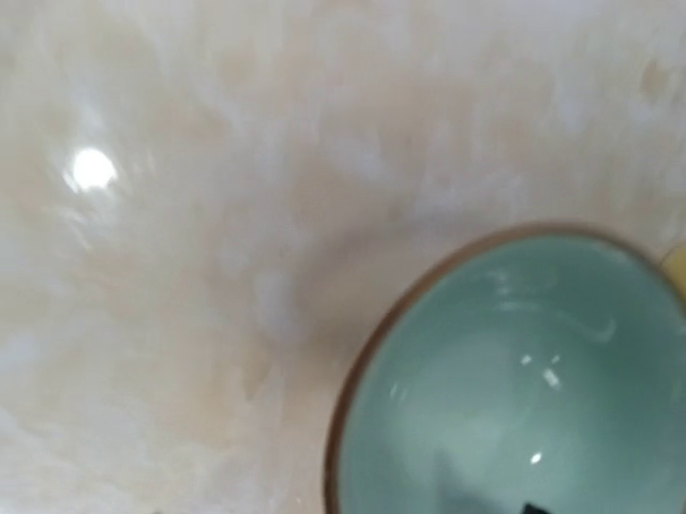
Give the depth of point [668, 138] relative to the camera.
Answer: approx. 21.8cm
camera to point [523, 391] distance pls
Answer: approx. 16.0cm
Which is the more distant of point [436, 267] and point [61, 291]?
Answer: point [436, 267]
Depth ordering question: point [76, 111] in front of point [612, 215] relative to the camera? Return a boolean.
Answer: true
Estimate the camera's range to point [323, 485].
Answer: approx. 17.9cm
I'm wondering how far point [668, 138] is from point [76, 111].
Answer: approx. 23.7cm
